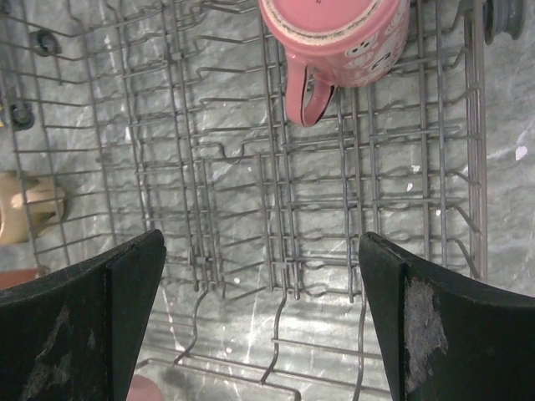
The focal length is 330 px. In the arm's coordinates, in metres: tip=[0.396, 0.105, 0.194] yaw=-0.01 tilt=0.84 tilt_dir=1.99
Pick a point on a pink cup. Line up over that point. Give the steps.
Pink cup: pixel (346, 43)
Going straight down, the gripper lands at: (351, 191)
Offset right in the picture ≈ 0.021 m
Offset up in the picture ≈ 0.096 m
Picture right, in the arm's axes = (cos(yaw), sin(yaw)) = (cos(-0.01), sin(-0.01)) = (1.000, -0.010)
Picture up, in the arm's axes = (-sin(yaw), cos(yaw)) = (0.010, 1.000)
Move = offset right × picture right + offset up × picture up = 0.021 × (1.000, -0.010) + 0.096 × (0.010, 1.000) = (0.022, 0.096) m
Target = tip + move = (0.396, 0.105) + (0.022, 0.096) = (0.418, 0.201) m
Length of the move = √(0.022² + 0.096²) = 0.098 m
Lined up already (within 0.02 m)? 0.098 ≥ 0.02, so no
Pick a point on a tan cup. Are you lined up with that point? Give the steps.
Tan cup: pixel (39, 188)
Going straight down, the gripper lands at: (351, 191)
Offset right in the picture ≈ -0.388 m
Offset up in the picture ≈ -0.011 m
Picture right, in the arm's axes = (cos(yaw), sin(yaw)) = (cos(-0.01), sin(-0.01)) = (1.000, -0.010)
Picture up, in the arm's axes = (-sin(yaw), cos(yaw)) = (0.010, 1.000)
Move = offset right × picture right + offset up × picture up = -0.388 × (1.000, -0.010) + (-0.011) × (0.010, 1.000) = (-0.388, -0.007) m
Target = tip + move = (0.396, 0.105) + (-0.388, -0.007) = (0.008, 0.098) m
Length of the move = √((-0.388)² + (-0.007)²) = 0.388 m
Lined up (within 0.02 m)? 0.388 ≥ 0.02, so no
